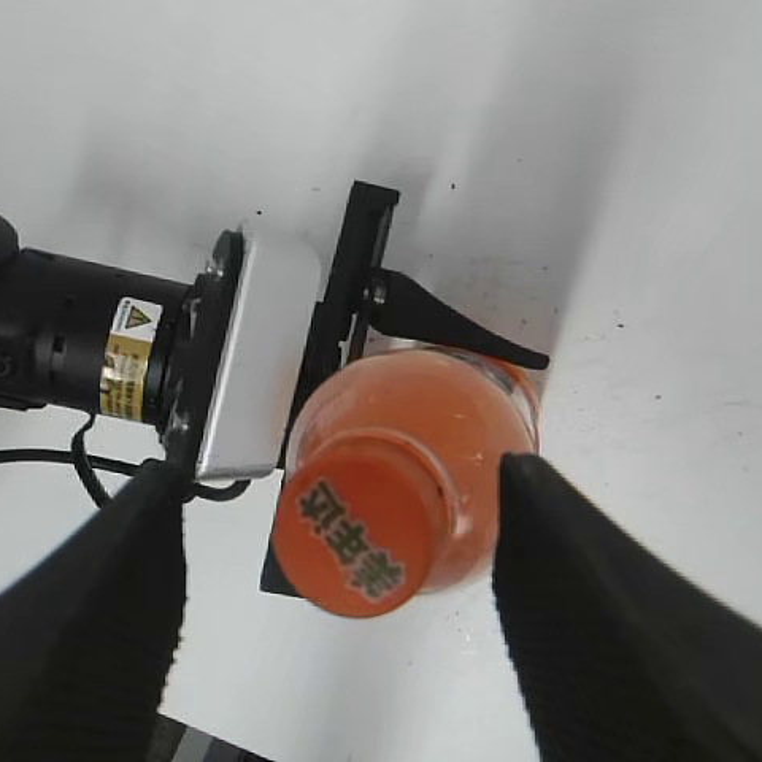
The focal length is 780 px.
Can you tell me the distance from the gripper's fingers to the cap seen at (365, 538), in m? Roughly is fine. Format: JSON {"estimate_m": 0.01}
